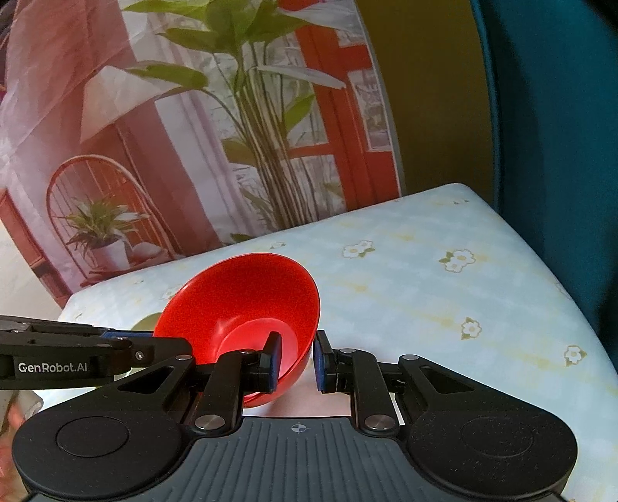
Nearer to camera: pixel <451, 145>, or pixel <524, 205>? Answer: Pixel <524, 205>, I think.
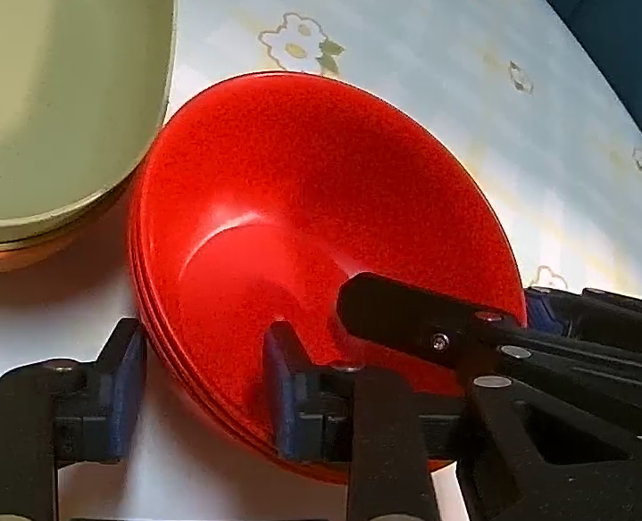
Nearer to camera: pixel <104, 510>, or pixel <521, 77>? Answer: Pixel <104, 510>, I think.
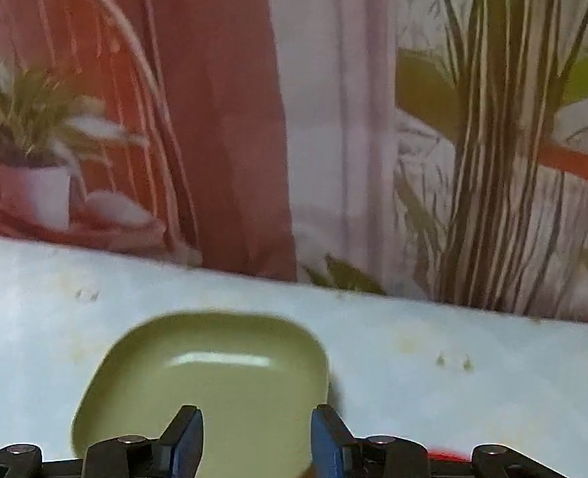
Nearer to camera: pixel <427, 471>, or pixel <144, 176>? Answer: Pixel <427, 471>, I think.
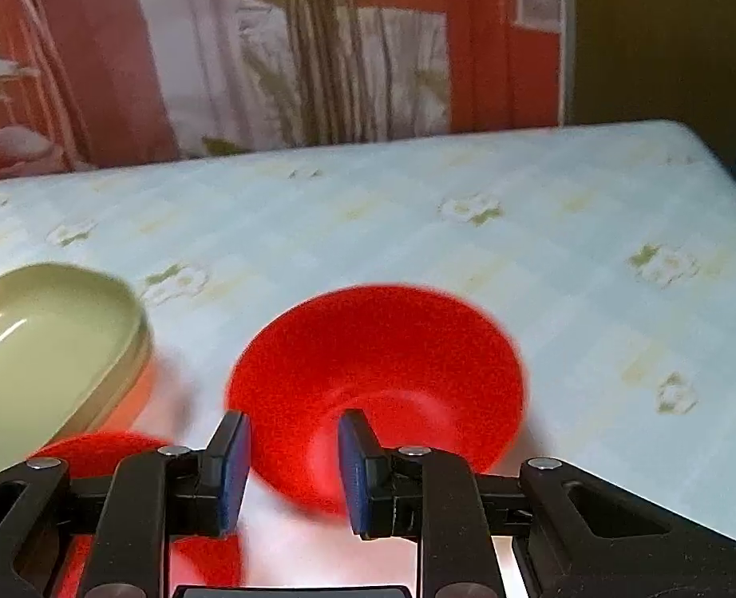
Nearer to camera: pixel <219, 73>, or pixel <724, 203>? Answer: Pixel <724, 203>, I think.
